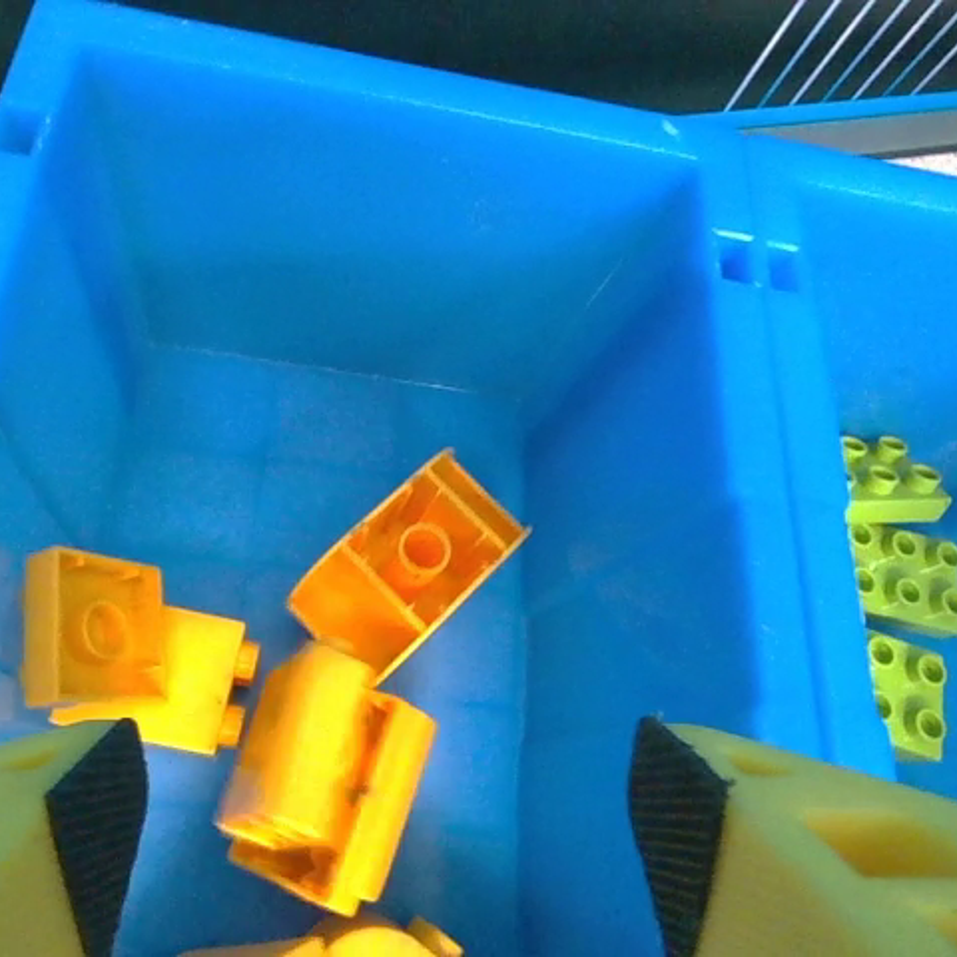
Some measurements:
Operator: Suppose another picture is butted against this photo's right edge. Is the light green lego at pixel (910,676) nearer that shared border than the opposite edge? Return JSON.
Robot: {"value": "yes"}
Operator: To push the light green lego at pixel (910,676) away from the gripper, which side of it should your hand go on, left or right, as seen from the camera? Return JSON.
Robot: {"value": "left"}
